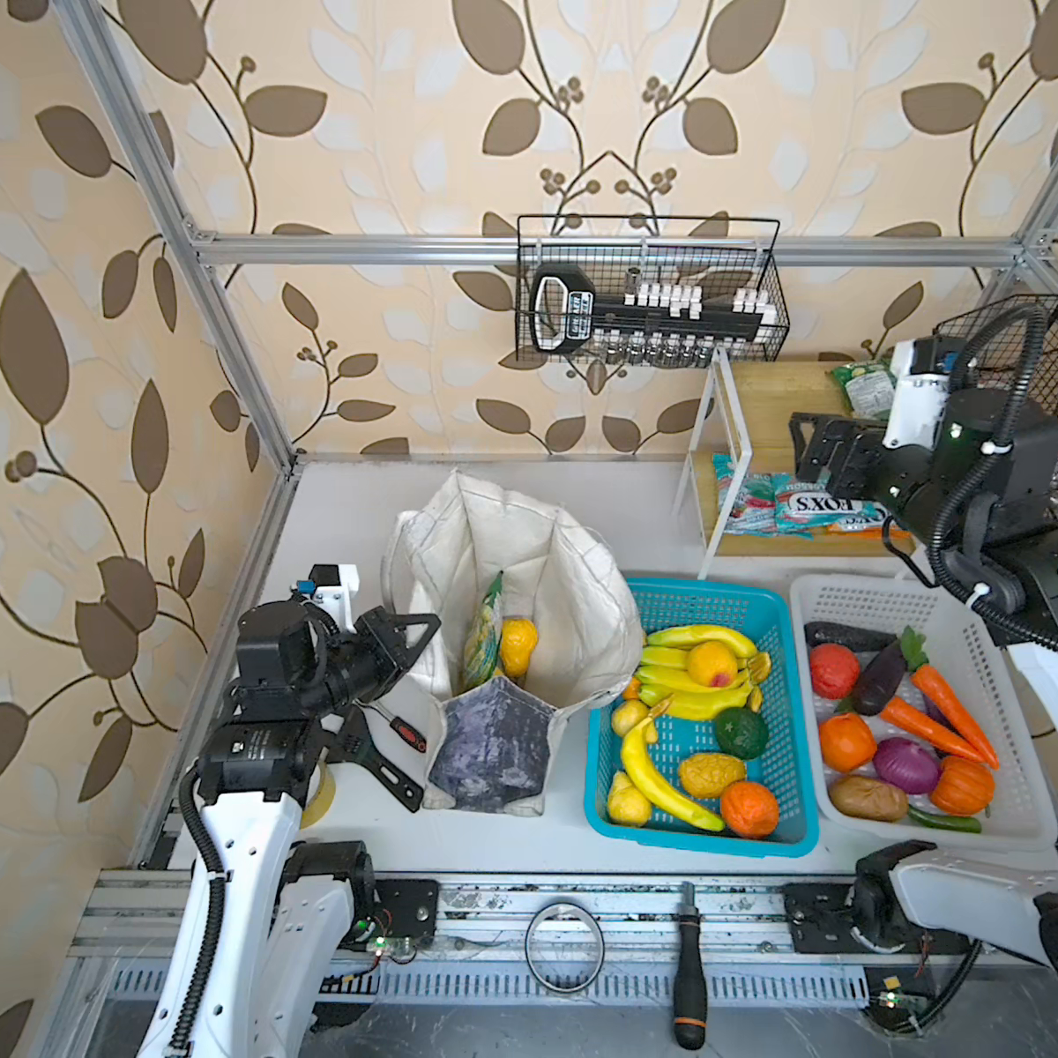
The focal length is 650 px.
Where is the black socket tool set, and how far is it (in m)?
(653, 325), 0.848 m
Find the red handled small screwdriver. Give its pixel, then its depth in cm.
(399, 726), 89.2 cm
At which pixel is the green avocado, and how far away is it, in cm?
(741, 732), 83.1 cm
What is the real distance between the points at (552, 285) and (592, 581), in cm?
37.8
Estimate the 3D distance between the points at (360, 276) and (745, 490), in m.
0.658
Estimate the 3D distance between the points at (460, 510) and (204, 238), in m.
0.546
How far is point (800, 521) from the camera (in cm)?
88.1
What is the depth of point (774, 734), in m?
0.841
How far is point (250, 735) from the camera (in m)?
0.526
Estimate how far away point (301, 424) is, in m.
1.223
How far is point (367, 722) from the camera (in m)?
0.906
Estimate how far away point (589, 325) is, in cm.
86.3
